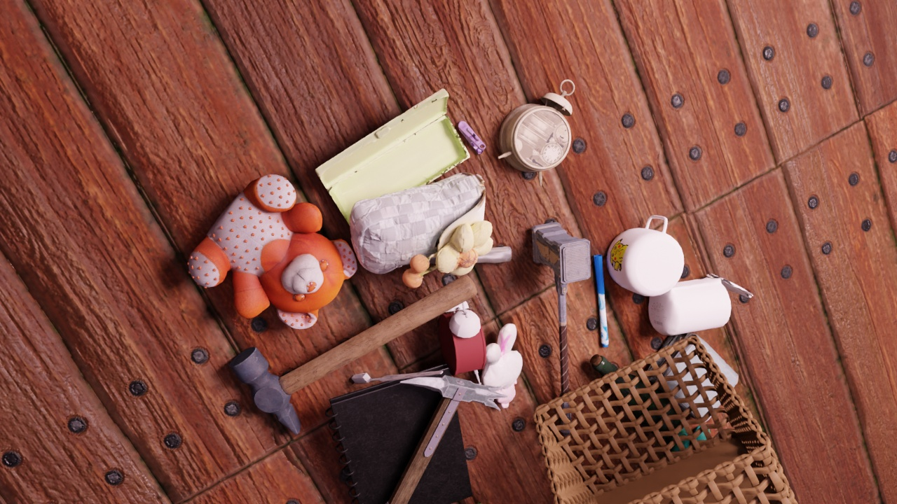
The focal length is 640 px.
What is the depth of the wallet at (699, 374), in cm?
98.9
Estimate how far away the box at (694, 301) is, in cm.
95.7
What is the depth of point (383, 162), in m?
0.784
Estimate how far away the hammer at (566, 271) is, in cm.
91.4
